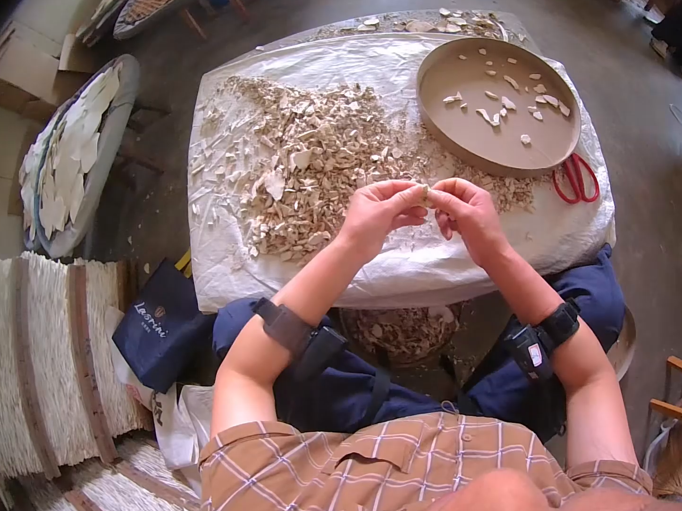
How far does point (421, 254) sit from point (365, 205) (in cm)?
15.9

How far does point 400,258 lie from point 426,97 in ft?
0.978

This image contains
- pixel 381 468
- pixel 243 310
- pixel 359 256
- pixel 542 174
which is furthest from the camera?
pixel 542 174

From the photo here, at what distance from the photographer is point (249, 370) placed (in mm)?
283

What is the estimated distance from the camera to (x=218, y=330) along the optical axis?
358 mm

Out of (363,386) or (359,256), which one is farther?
(363,386)

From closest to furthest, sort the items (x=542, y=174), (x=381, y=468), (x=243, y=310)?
(x=381, y=468)
(x=243, y=310)
(x=542, y=174)

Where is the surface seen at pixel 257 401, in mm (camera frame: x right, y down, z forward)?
(-91, 152, 270)

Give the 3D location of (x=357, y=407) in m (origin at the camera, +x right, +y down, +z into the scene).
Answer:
(0.022, 0.226, 0.391)

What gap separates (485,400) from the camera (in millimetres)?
383

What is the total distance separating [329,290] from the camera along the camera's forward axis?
318 millimetres

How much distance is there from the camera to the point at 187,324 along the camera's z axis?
2.485 feet

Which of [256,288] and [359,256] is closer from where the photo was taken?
[359,256]

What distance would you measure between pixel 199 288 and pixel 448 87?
613mm

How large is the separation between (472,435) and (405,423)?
76 millimetres

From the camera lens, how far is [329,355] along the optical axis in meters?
0.307

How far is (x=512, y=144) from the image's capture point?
15.78 inches

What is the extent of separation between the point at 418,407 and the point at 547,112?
587 millimetres

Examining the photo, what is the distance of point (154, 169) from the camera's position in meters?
1.016

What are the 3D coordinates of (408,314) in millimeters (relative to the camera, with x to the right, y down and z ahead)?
(159, 140, 665)

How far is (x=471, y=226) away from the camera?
29.2cm

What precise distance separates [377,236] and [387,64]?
0.388 m

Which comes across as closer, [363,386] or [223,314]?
[223,314]
